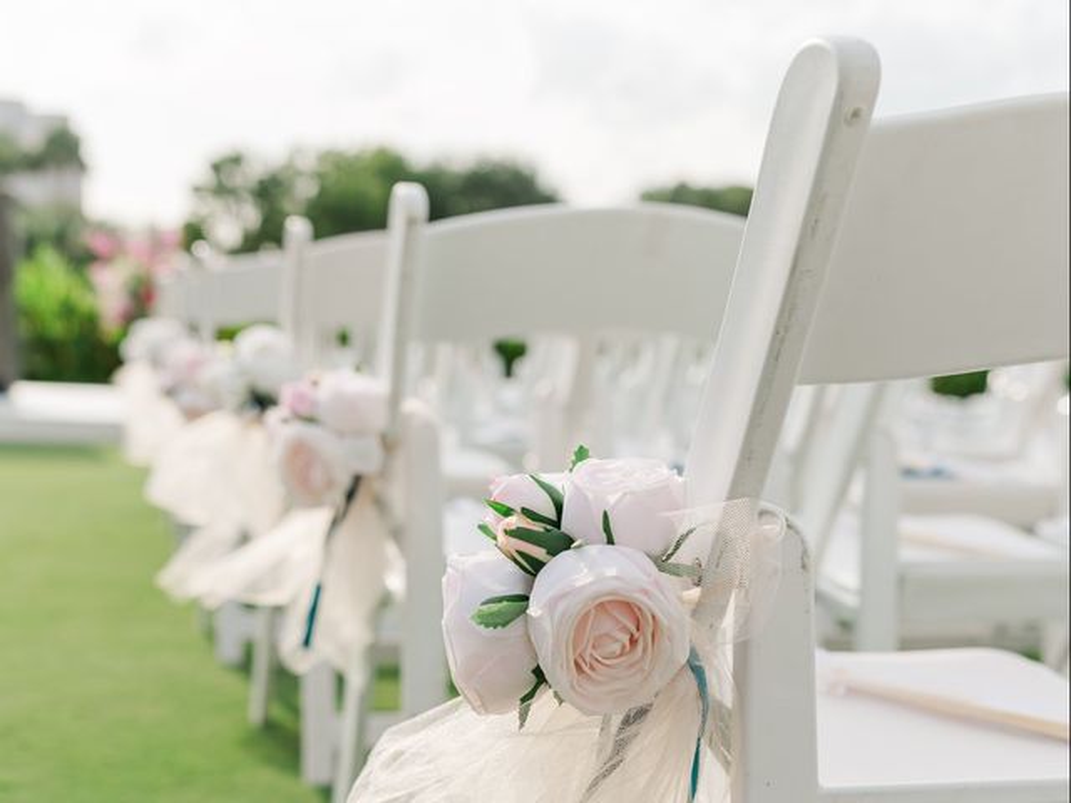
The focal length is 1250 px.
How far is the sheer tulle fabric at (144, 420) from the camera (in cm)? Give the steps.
Endpoints: (135, 361), (148, 467)
Real size: about 32.3 cm
Apparent size = sqrt((148 - 135)^2 + (467 - 361)^2) = 107 px
Distance = focal length * real size / apparent size = 1250 * 32.3 / 107 = 377.3 cm
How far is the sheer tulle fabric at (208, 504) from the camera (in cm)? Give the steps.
Endpoints: (186, 435), (186, 599)
Real size: about 28.1 cm
Apparent size = 599 - 435 = 164 px
Distance = focal length * real size / apparent size = 1250 * 28.1 / 164 = 214.2 cm
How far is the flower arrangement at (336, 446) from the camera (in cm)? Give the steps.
Endpoints: (328, 371), (328, 504)
Real size: about 15.0 cm
Apparent size = 504 - 371 = 133 px
Distance = focal length * real size / apparent size = 1250 * 15.0 / 133 = 141.0 cm
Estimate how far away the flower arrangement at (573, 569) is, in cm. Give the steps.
Endpoints: (580, 446), (580, 713)
Real size: about 13.0 cm
Apparent size = 713 - 446 = 267 px
Distance = focal length * real size / apparent size = 1250 * 13.0 / 267 = 60.9 cm
